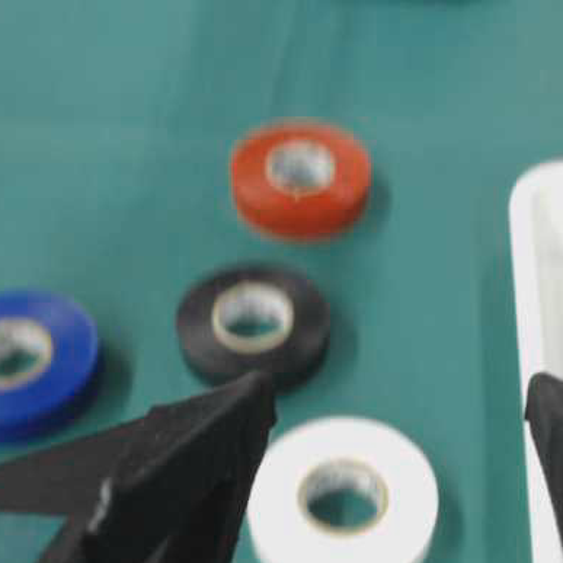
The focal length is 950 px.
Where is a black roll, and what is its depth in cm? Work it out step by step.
Pixel: (240, 294)
Endpoints: (176, 318), (330, 332)
Size in pixels = sqrt((330 - 176)^2 + (332 - 318)^2) = 155 px
Actual size: about 7.0 cm
Distance from the camera = focal length * actual size / size in pixels = 950 * 7.0 / 155 = 42.9 cm
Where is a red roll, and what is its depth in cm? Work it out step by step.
Pixel: (301, 173)
Endpoints: (232, 181), (370, 181)
Size in pixels = 370 - 232 = 138 px
Actual size: about 7.2 cm
Distance from the camera = focal length * actual size / size in pixels = 950 * 7.2 / 138 = 49.6 cm
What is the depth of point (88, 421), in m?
0.413
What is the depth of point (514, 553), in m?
0.384
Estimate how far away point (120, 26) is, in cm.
60.8
